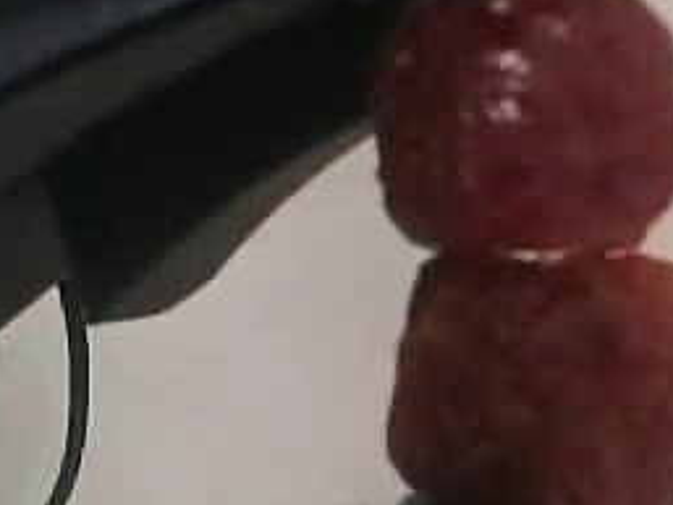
the point at x=205, y=385 distance to camera: 654 mm
camera depth of the point at x=184, y=365: 690 mm
distance the point at x=616, y=443 to the point at x=179, y=448: 565 mm
